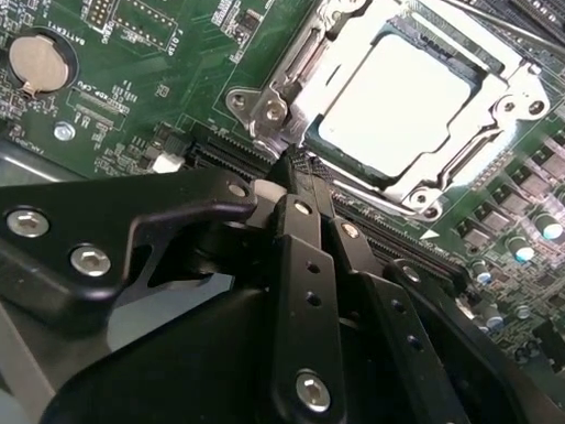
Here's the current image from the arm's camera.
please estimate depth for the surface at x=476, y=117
15.7cm.

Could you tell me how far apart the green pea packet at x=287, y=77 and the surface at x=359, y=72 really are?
Not in this picture.

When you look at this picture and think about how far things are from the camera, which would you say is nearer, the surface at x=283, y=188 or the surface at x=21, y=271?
The surface at x=21, y=271.

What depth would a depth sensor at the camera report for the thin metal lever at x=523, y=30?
14.4cm.

